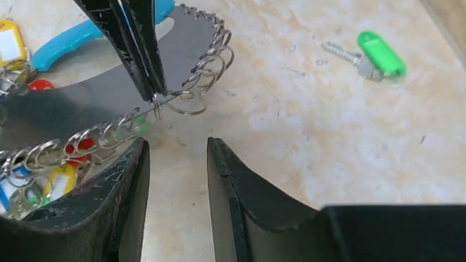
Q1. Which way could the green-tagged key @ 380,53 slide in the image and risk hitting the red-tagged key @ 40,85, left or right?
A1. left

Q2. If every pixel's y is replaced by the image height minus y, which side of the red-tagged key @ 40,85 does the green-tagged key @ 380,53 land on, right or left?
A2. right

